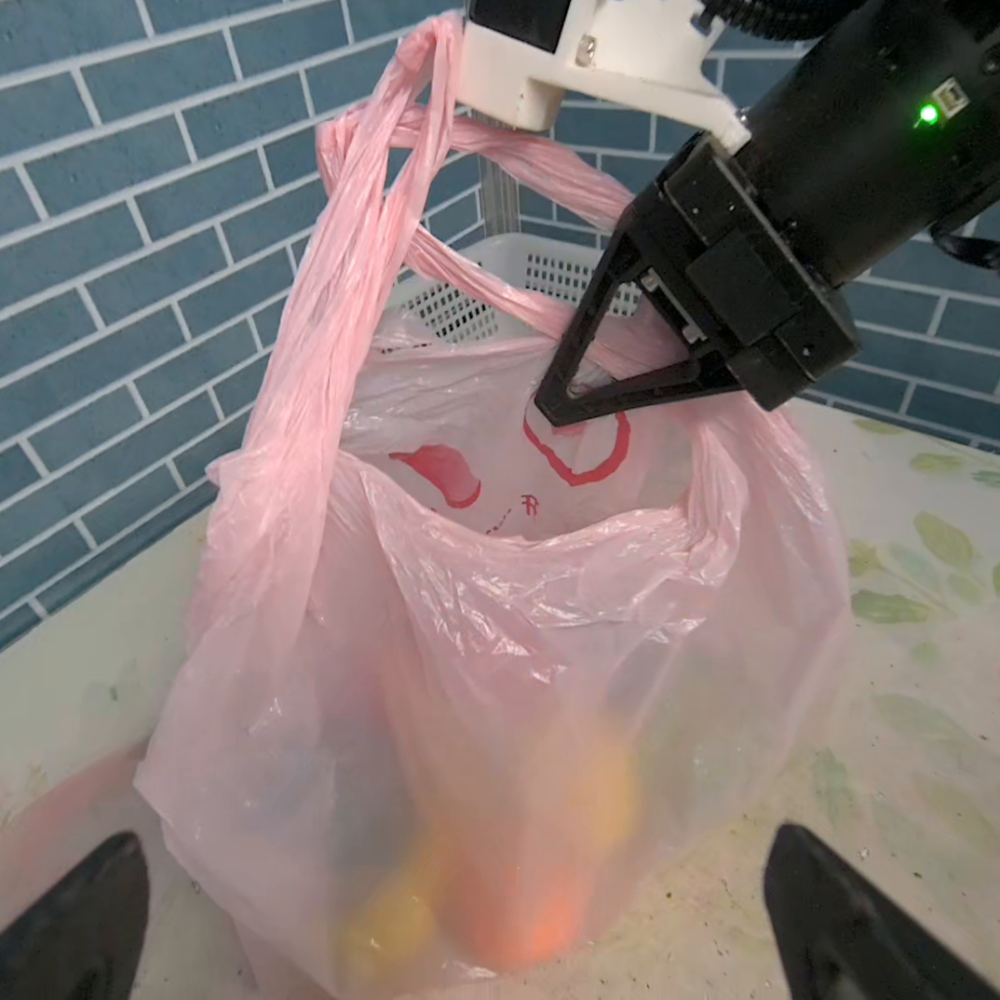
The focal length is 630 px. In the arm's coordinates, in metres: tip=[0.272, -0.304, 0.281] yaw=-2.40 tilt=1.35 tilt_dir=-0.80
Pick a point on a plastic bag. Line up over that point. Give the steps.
Plastic bag: pixel (520, 625)
Going straight down, the gripper lands: below the picture
Offset right in the picture: about 0.013 m
Offset up in the picture: about 0.080 m
Picture right, in the arm's axes = (cos(yaw), sin(yaw)) = (cos(-2.40), sin(-2.40)) = (-0.737, -0.675)
Picture up, in the arm's axes = (-sin(yaw), cos(yaw)) = (0.675, -0.737)
Move = offset right * picture right + offset up * picture up = 0.013 * (-0.737, -0.675) + 0.080 * (0.675, -0.737) = (0.044, -0.068) m
New position = tip + move = (0.272, -0.304) + (0.044, -0.068) = (0.316, -0.372) m
Length of the move = sqrt(0.044^2 + (-0.068)^2) = 0.081 m
Lined up before moving (within 0.02 m)? 0.081 >= 0.02, so no
